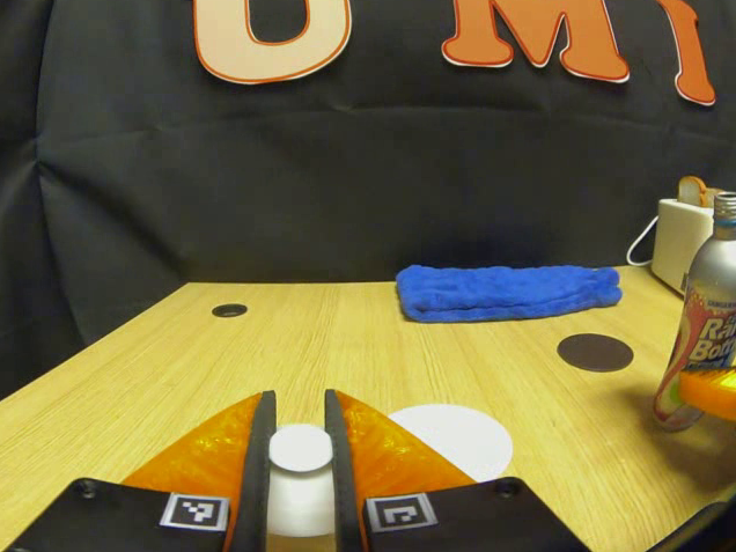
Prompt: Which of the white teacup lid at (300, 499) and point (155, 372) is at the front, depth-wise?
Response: the white teacup lid at (300, 499)

